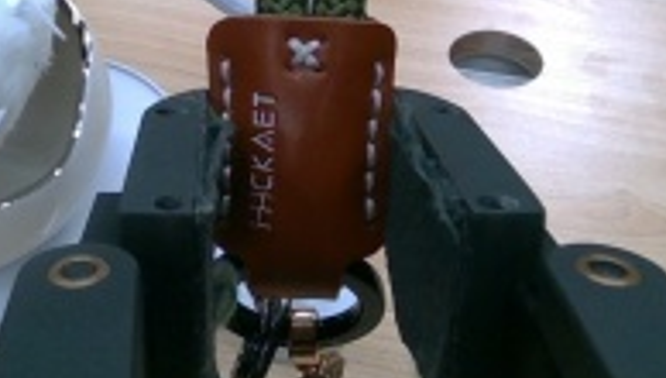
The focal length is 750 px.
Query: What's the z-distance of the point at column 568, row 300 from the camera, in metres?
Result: Approximately 0.067 metres.
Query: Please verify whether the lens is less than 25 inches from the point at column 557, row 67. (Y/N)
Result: Y.
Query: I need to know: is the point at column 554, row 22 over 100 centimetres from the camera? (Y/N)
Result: N.
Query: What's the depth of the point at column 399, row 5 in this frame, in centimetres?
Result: Approximately 45.2 centimetres.
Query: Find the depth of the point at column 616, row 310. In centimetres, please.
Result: Approximately 6.6 centimetres.
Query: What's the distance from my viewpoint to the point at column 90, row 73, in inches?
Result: Approximately 10.6 inches.
